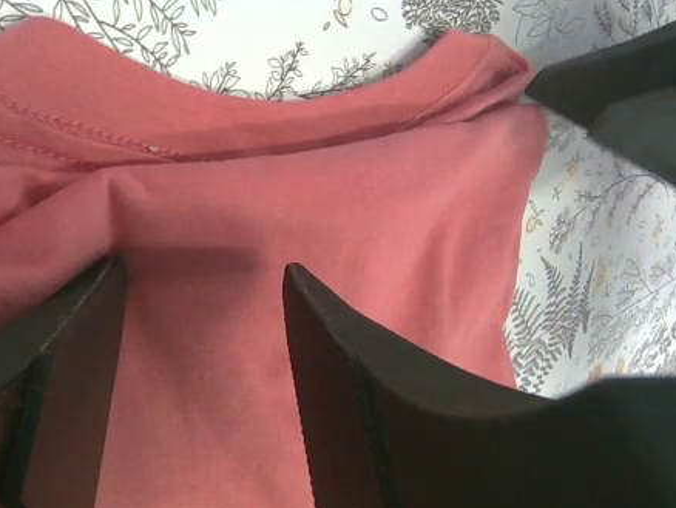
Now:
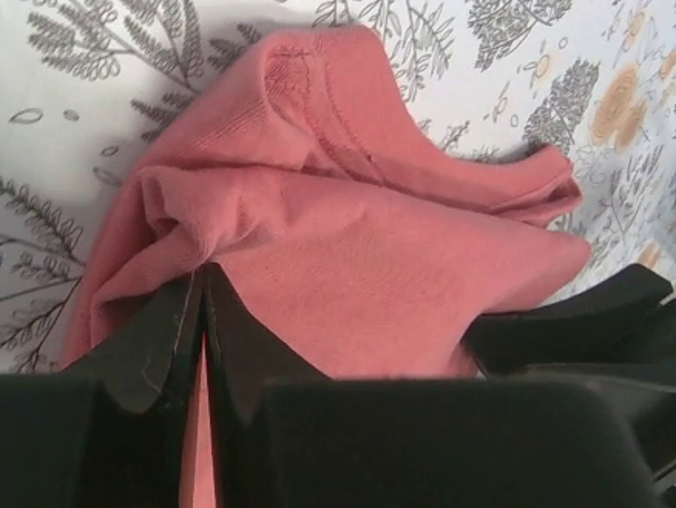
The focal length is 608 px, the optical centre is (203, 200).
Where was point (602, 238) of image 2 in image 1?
hidden
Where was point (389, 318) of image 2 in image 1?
hidden
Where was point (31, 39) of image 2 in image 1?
out of view
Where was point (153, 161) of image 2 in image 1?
out of view
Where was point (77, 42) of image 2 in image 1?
out of view
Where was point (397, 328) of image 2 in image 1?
hidden
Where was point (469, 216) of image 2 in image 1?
[341, 149]
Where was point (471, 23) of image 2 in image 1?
out of view
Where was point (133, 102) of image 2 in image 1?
out of view
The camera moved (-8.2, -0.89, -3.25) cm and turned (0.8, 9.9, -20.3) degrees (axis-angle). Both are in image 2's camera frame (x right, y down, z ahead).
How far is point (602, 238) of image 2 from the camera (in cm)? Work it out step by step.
In image 1: hidden, so can't triangulate
Depth ≈ 38.5 cm
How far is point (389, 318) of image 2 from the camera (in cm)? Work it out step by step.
In image 1: hidden, so can't triangulate
Depth ≈ 20.9 cm
